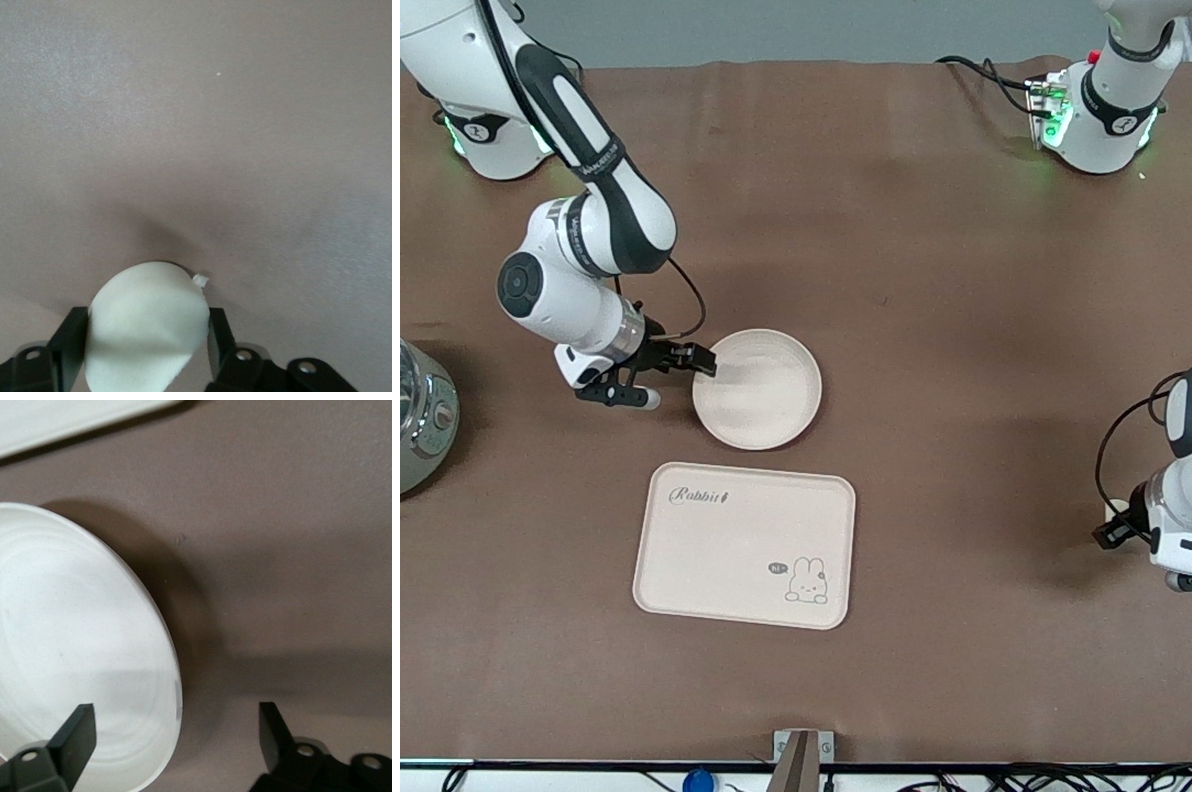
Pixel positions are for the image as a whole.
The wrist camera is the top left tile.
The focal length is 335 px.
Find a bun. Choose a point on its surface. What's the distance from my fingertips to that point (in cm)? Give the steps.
Where the fingertips would meet: pixel (146, 336), depth ≈ 16.4 cm
Bun: pixel (143, 336), depth ≈ 13.4 cm
Ahead = object depth - fingertip depth = 13.4 - 16.4 = -3.0 cm
Right of the fingertips ≈ 0.1 cm
Down from the fingertips ≈ -1.2 cm
Total distance = √(ahead² + right² + down²) = √((-3.0)² + 0.1² + (-1.2)²) = 3.2 cm
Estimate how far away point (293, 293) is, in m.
0.168
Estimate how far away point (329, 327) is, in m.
0.171
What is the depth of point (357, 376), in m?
0.175
